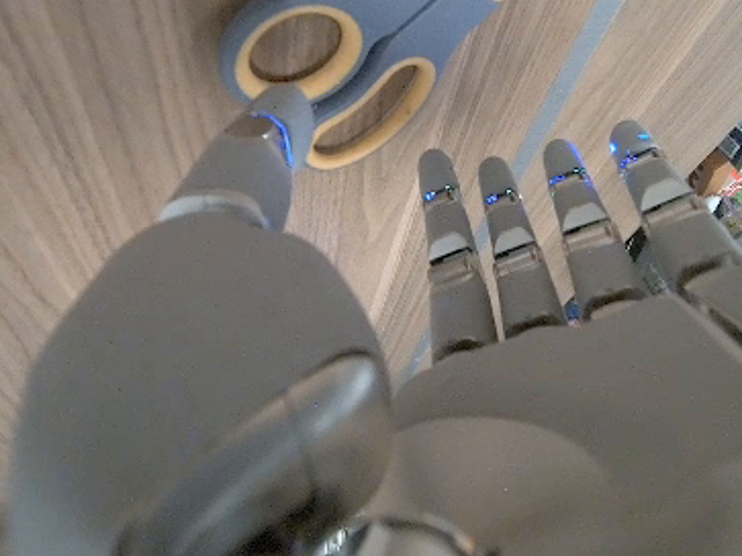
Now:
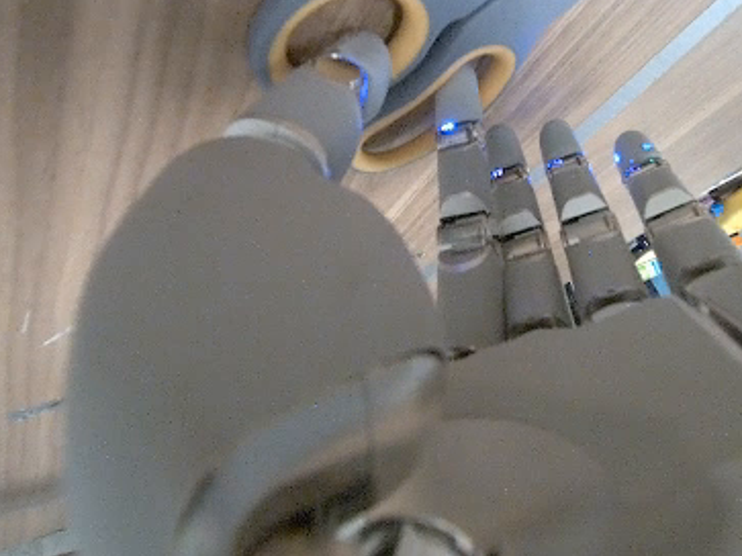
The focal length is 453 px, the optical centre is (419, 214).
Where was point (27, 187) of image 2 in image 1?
[97, 211]
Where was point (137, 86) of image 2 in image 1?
[124, 132]
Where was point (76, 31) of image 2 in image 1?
[75, 113]
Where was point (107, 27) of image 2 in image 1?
[89, 105]
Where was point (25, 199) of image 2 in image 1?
[100, 219]
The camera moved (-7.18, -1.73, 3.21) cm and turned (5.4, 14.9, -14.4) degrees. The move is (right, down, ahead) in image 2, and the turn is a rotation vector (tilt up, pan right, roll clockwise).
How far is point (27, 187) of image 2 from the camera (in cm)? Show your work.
Match in image 1: (97, 211)
Lens distortion: small
With the camera's turn undone = (97, 211) rotated by (-5.4, -14.9, 14.4) degrees = (-113, 140)
Parallax in x = -113 - 27 = -140 px
Pixels from centre = -113 - 419 = -532 px
Depth = (focal length * move right - pixels from centre * move ahead) / parallax = (453 * (-7.18) - (-532) * 3.21) / (-140) = (-3252.54 - (-1707.72)) / (-140) = -1544.82 / (-140) = 11.0 cm
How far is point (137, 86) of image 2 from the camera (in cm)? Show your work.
Match in image 1: (124, 132)
Lens distortion: small, but non-square pixels can throw off triangulation
Depth by eye: about 10.1 cm
